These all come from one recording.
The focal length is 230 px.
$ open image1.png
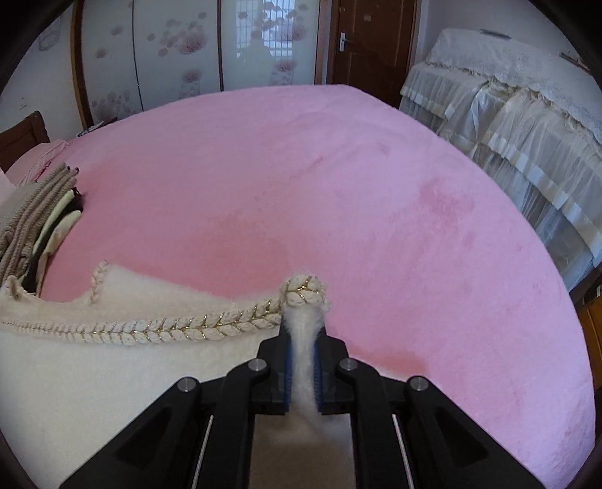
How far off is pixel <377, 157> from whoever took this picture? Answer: 323mm
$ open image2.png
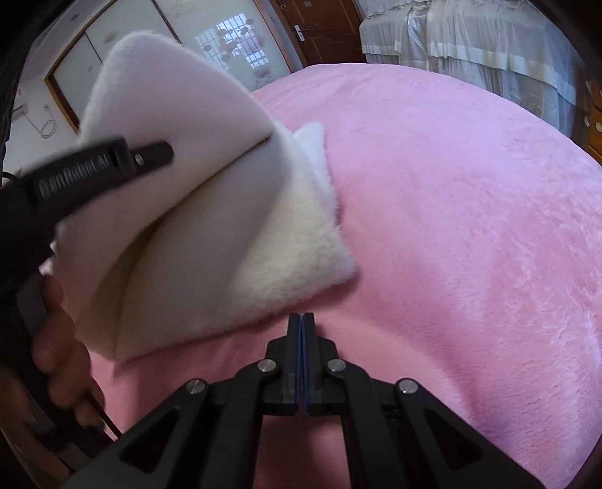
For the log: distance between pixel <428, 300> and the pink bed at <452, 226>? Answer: 50mm
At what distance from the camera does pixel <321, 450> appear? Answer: 73mm
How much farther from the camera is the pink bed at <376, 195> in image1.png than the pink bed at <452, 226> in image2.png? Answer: 139mm
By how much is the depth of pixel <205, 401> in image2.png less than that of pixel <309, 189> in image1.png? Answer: 199mm
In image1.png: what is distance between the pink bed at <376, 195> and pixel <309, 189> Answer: 79mm
